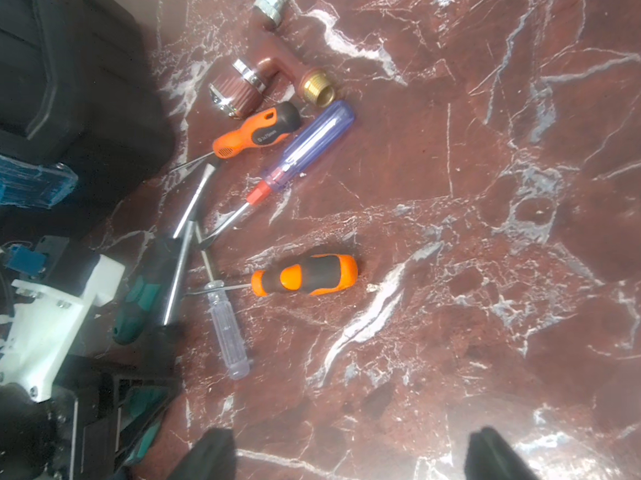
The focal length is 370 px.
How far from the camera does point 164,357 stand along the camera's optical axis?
33.6 centimetres

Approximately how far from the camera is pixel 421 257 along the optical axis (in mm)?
243

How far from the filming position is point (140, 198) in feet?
1.268

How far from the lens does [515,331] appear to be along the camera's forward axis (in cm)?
21.1

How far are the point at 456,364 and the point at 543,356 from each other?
0.161ft

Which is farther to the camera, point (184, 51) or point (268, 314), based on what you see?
point (184, 51)

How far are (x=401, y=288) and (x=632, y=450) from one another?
0.470 feet

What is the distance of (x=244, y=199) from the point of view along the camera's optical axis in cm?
32.4

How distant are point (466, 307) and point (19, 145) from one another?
31.9 centimetres

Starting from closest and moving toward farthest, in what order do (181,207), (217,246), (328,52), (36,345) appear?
(36,345) → (328,52) → (217,246) → (181,207)

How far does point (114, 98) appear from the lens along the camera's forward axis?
321 millimetres

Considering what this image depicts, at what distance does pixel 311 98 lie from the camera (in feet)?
0.905

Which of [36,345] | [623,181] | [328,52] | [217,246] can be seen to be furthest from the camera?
[217,246]

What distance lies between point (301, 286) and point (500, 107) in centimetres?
17.1

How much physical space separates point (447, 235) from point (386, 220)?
44 mm

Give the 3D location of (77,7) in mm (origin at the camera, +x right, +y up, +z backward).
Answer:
(-204, 184, -329)

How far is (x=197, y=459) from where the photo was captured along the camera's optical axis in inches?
3.25

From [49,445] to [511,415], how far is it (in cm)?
27.5

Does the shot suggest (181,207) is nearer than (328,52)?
No

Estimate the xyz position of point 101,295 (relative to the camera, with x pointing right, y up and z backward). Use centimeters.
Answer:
(-15.0, -3.6, -27.0)

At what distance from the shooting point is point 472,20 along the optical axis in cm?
24.4

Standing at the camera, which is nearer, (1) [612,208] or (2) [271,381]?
(1) [612,208]

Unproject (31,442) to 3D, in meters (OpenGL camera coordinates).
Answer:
(-0.166, -0.110, -0.230)
